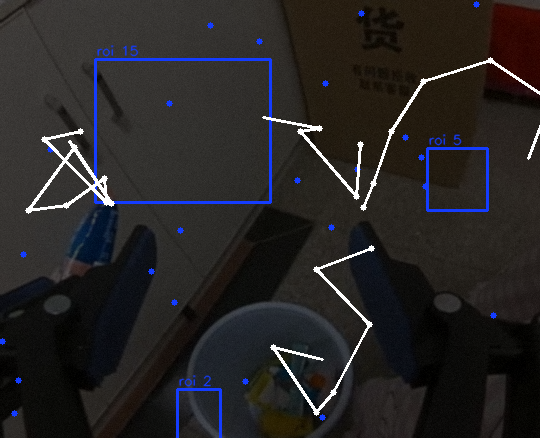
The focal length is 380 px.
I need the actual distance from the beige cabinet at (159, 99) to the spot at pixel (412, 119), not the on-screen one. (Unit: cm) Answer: 57.5 cm
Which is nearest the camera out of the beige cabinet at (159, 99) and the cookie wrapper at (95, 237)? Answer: The cookie wrapper
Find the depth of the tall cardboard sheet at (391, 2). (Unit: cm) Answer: 60.4 cm
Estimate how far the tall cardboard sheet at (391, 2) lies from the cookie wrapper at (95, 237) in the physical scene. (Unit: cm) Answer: 67.8 cm
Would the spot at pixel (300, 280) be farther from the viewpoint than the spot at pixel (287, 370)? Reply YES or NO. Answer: YES
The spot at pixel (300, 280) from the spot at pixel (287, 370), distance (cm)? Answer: 24.4 cm
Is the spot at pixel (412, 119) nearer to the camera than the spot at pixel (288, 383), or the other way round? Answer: The spot at pixel (288, 383)
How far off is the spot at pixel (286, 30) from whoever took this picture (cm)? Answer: 80.9 cm
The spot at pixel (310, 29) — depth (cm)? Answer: 75.0 cm
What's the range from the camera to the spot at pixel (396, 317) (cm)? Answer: 8.6 cm
